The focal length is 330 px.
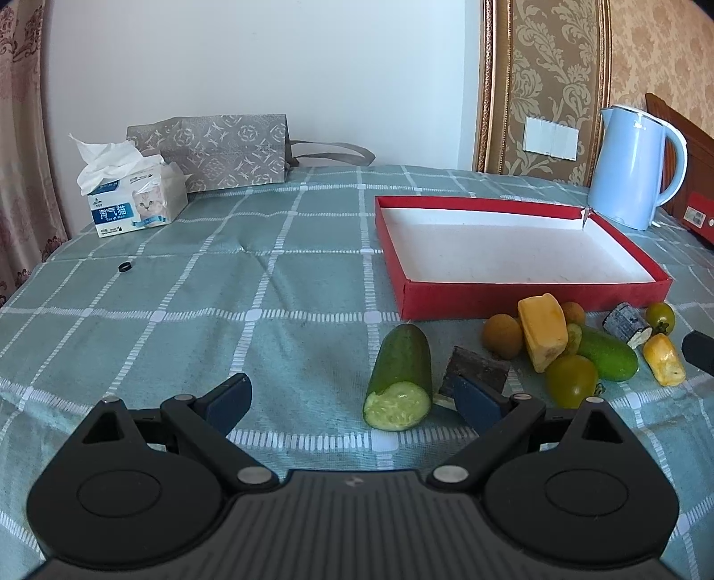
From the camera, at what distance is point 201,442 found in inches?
2.73

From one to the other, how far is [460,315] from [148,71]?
0.934 meters

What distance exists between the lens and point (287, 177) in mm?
550

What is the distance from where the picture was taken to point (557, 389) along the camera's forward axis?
16.4 centimetres

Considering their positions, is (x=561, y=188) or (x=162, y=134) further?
(x=561, y=188)

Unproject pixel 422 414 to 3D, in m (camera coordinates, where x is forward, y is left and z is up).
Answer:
(0.155, -0.034, -0.058)

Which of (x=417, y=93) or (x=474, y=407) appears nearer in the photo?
(x=474, y=407)

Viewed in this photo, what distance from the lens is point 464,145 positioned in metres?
0.738

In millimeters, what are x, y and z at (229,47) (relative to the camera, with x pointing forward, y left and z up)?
(602, 301, 606)

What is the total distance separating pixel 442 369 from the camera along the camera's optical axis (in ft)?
0.672

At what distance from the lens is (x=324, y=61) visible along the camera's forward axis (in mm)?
646

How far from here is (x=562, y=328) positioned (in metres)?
0.181

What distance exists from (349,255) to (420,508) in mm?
287

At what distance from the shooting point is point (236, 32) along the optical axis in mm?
581

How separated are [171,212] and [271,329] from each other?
0.294 metres

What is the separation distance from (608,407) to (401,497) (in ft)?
0.235

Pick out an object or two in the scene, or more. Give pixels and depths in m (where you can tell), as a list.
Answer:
- dark stub (475,370)
- tissue box (133,201): 0.368 m
- brown round fruit (502,335): 0.200 m
- light blue kettle (633,167)
- yellow chunk (543,331): 0.184 m
- grey paper bag (214,151): 0.475 m

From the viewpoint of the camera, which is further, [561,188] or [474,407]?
[561,188]
